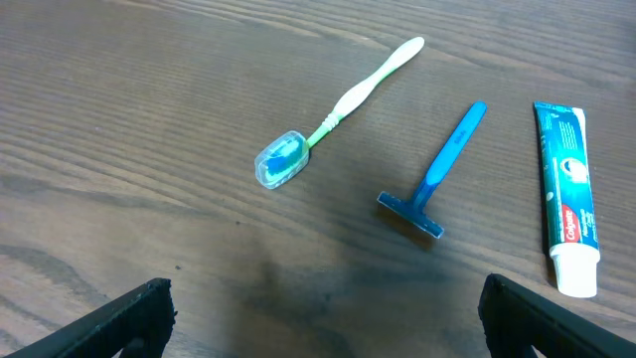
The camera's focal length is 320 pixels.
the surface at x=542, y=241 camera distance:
193 mm.
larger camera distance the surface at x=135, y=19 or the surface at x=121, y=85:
The surface at x=135, y=19.
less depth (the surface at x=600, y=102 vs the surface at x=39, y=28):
The surface at x=600, y=102.
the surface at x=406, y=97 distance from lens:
248 mm.
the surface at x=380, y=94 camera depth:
249 mm.
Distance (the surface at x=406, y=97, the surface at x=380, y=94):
21 mm.
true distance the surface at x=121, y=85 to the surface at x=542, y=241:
319 mm.
